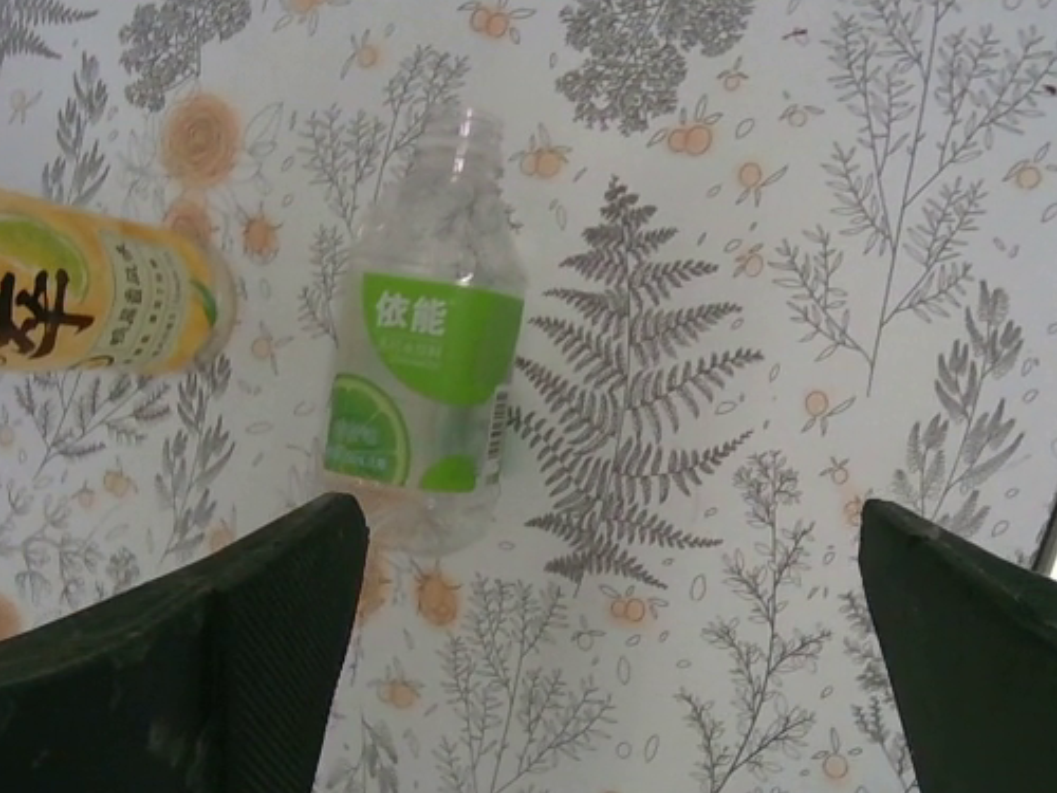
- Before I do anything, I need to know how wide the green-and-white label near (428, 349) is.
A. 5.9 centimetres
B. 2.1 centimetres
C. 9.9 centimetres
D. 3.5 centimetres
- A
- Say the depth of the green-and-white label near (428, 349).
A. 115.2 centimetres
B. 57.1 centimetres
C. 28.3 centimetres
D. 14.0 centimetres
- C
